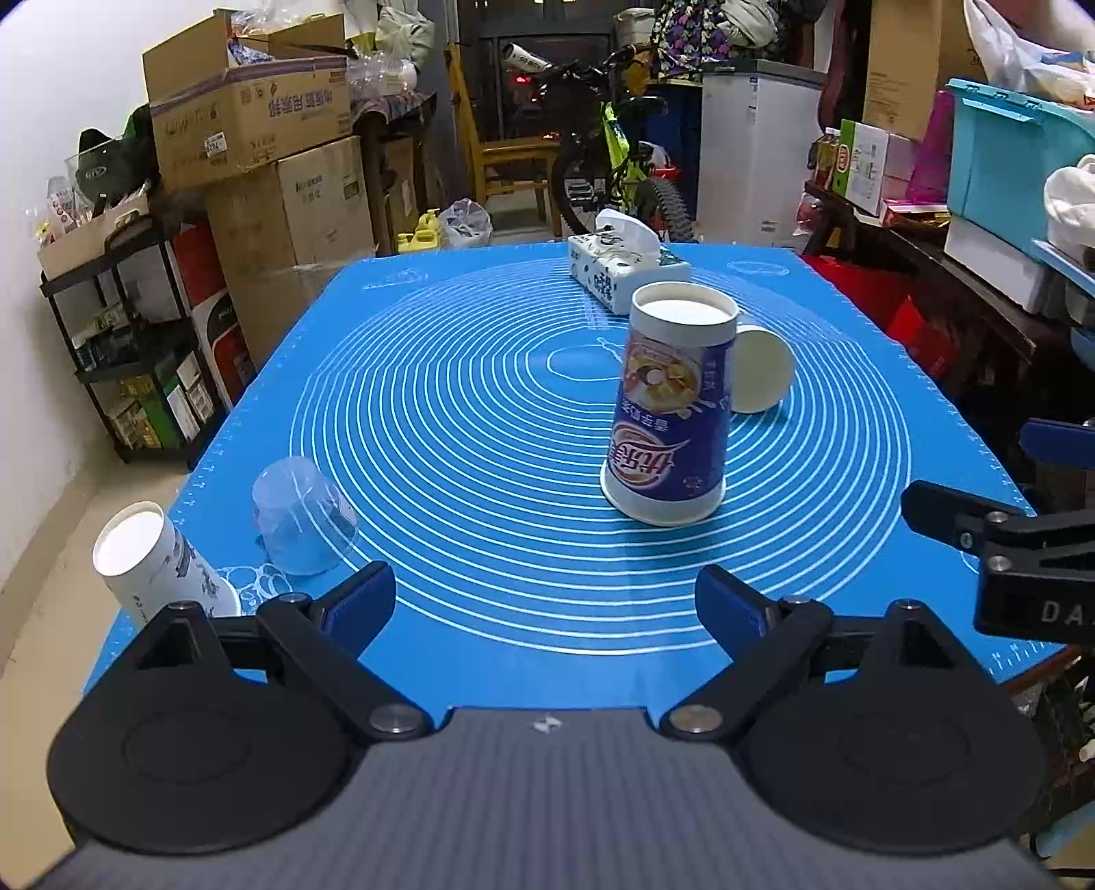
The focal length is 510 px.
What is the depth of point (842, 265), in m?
1.058
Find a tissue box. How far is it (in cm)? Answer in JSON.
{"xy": [620, 264], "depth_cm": 48.1}
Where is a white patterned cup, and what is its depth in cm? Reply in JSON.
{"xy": [155, 569], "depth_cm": 18.5}
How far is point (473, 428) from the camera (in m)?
0.370
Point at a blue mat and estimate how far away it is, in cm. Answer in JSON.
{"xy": [480, 425], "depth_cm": 37.4}
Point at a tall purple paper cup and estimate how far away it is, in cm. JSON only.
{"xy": [668, 411], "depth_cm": 25.3}
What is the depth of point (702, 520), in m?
0.294
